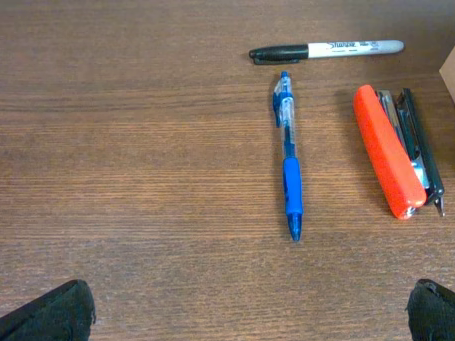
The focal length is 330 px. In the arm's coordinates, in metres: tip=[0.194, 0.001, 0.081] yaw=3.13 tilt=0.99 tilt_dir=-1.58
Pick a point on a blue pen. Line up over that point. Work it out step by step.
Blue pen: pixel (281, 98)
Going straight down, the gripper lands at: (253, 331)
Offset right in the image ~ 0.020 m
Offset up in the image ~ 0.164 m
Image right, in the arm's axes = (cos(yaw), sin(yaw)) = (cos(3.13), sin(3.13)) = (-1.000, 0.012)
Image up, in the arm's axes = (-sin(yaw), cos(yaw)) = (-0.012, -1.000)
Move = offset right * image right + offset up * image up = 0.020 * (-1.000, 0.012) + 0.164 * (-0.012, -1.000) = (-0.022, -0.164) m
Target = tip + move = (0.194, 0.001) + (-0.022, -0.164) = (0.172, -0.163) m
Length of the move = sqrt((-0.022)**2 + (-0.164)**2) = 0.165 m
Lined up before moving (within 0.02 m)? 0.165 >= 0.02, so no
